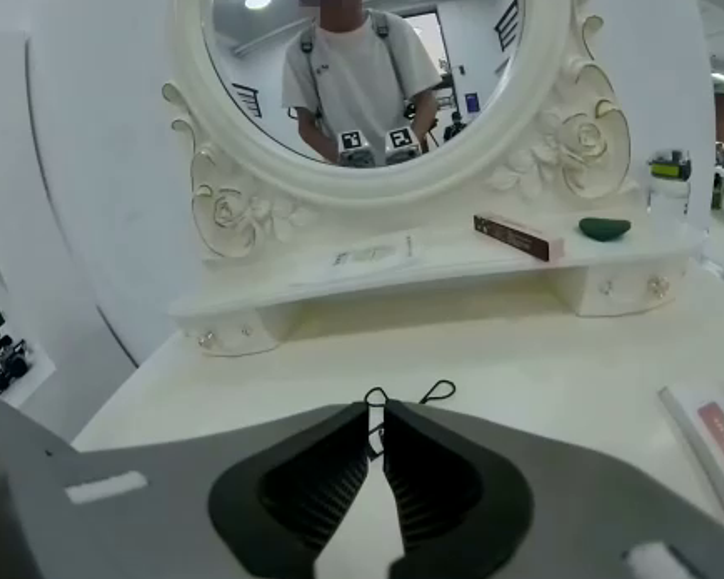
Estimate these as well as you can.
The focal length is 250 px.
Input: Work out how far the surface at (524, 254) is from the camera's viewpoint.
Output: 8.3 in
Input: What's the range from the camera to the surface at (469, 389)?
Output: 8.2 in
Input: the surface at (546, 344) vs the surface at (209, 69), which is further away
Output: the surface at (209, 69)
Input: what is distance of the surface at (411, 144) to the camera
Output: 11.7 in
